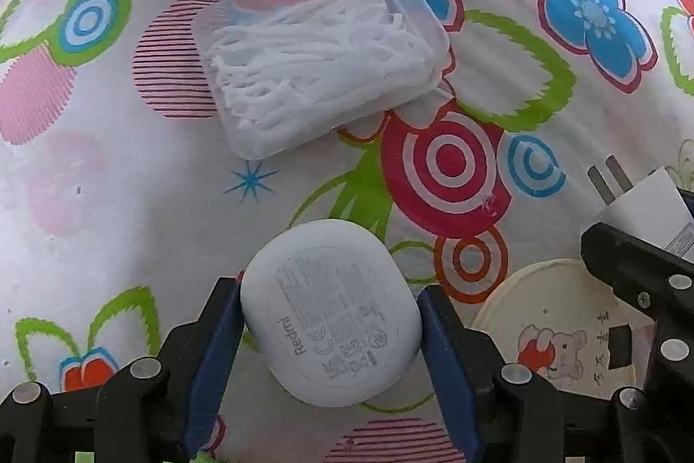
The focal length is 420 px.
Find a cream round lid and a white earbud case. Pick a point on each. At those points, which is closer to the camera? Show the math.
Cream round lid: pixel (547, 320), depth: about 13.2 cm
White earbud case: pixel (332, 324), depth: about 10.3 cm
Compare the depths: 10.3 < 13.2
Closer to the camera: white earbud case
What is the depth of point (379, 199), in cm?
15.1
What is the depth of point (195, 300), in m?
0.142
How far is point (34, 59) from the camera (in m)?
0.169
